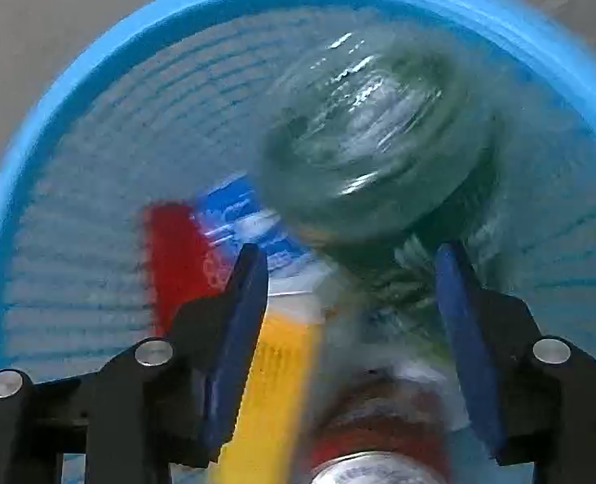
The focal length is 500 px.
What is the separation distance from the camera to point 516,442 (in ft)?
0.221

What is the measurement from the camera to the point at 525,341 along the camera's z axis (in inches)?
3.32

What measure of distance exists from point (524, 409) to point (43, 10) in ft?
1.848

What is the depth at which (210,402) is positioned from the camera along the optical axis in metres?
0.078

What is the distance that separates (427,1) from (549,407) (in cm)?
11.7

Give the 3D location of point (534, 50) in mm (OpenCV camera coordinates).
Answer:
(64, -50, 117)

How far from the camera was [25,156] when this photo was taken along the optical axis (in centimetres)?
18.3

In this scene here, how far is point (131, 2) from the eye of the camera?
0.416 metres

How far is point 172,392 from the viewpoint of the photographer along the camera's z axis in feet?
0.254

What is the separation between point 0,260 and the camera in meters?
0.187

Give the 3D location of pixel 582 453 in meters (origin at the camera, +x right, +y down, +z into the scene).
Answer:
(0.038, 0.032, 0.058)

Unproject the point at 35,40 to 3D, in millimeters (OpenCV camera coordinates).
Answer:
(-285, -196, 448)

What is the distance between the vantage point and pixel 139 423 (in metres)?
0.066

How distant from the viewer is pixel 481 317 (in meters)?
0.092
